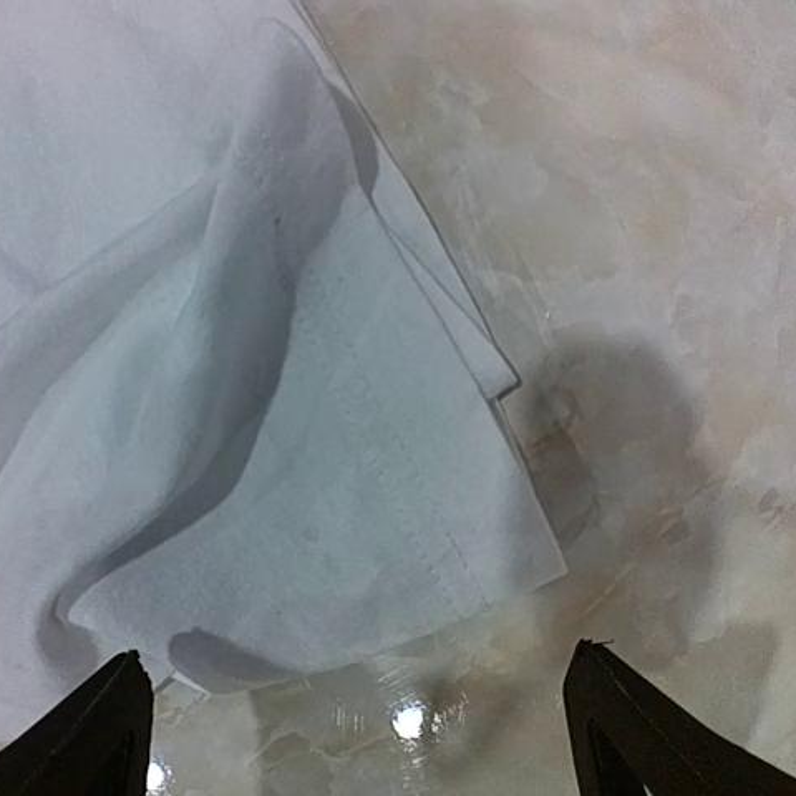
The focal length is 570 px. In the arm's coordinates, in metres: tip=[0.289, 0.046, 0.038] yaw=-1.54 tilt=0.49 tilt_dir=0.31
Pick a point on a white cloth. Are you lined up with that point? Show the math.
White cloth: pixel (174, 422)
Spot straight below the gripper: (377, 630)
Offset right in the image: about -0.044 m
Offset up in the image: about 0.049 m
Image right, in the arm's axes = (cos(yaw), sin(yaw)) = (cos(-1.54), sin(-1.54)) = (0.031, -1.000)
Image up, in the arm's axes = (-sin(yaw), cos(yaw)) = (1.000, 0.031)
Move = offset right * image right + offset up * image up = -0.044 * (0.031, -1.000) + 0.049 * (1.000, 0.031) = (0.048, 0.046) m
Goal = tip + move = (0.289, 0.046) + (0.048, 0.046) = (0.337, 0.092) m
Length of the move = sqrt(0.048^2 + 0.046^2) = 0.066 m
Lined up (within 0.02 m)? 0.066 >= 0.02, so no
